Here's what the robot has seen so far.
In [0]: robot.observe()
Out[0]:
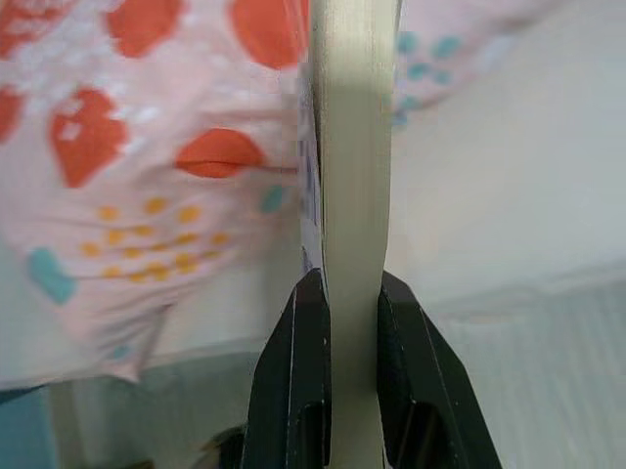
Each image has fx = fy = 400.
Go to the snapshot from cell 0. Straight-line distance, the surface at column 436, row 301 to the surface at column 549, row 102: 18.2 centimetres.
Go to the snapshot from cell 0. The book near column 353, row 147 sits 8.3 centimetres from the camera.
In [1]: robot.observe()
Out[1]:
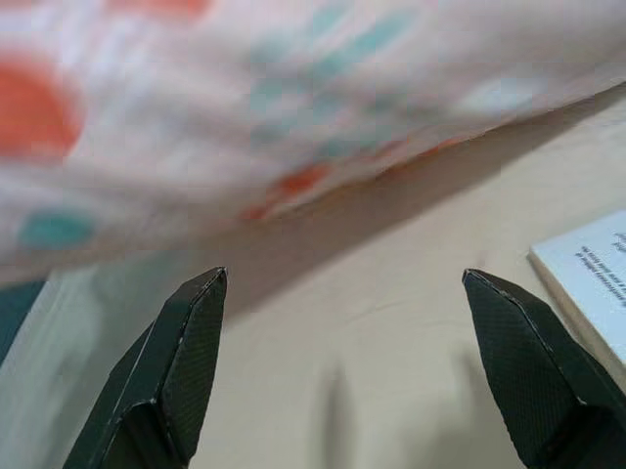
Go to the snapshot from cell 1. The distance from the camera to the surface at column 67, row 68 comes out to 12.9 centimetres.
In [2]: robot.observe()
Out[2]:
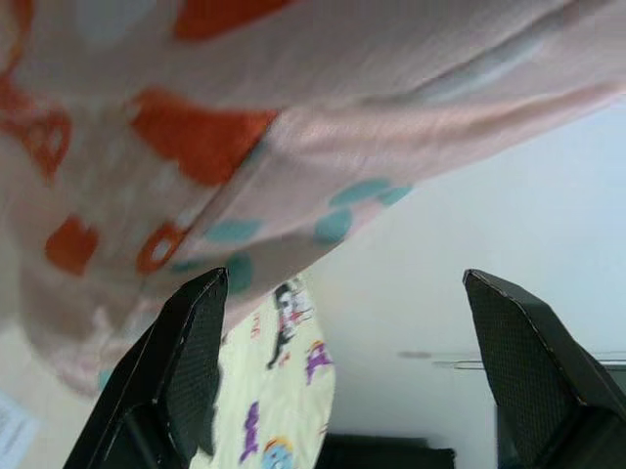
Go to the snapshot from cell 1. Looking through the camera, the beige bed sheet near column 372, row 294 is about 24.3 centimetres away.
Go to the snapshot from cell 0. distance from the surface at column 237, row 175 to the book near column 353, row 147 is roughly 20.4 centimetres
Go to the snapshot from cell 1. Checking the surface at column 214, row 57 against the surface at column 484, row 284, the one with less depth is the surface at column 484, row 284.
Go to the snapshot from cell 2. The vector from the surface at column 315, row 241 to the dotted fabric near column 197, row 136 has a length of 4.7 centimetres.
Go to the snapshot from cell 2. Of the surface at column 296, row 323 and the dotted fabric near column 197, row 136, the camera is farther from the surface at column 296, row 323.
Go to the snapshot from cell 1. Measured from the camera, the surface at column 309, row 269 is 28.9 centimetres away.
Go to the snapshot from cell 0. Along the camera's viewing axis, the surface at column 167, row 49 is 25.0 centimetres out.
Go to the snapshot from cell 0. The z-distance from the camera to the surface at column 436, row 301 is 33.6 centimetres.
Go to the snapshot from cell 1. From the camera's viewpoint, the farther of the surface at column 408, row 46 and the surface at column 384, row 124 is the surface at column 384, row 124.
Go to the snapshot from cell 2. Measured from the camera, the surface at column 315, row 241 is 11.8 centimetres away.
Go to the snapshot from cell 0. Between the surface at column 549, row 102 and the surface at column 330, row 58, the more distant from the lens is the surface at column 549, row 102.
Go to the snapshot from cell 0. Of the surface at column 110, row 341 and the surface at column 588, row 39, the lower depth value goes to the surface at column 588, row 39.
